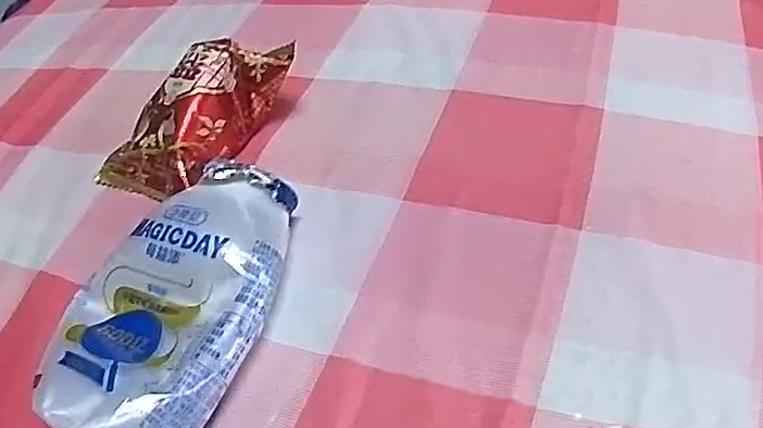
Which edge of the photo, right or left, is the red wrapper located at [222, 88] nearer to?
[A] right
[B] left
[B] left
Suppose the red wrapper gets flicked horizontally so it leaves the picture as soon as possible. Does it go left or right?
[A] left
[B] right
[A] left
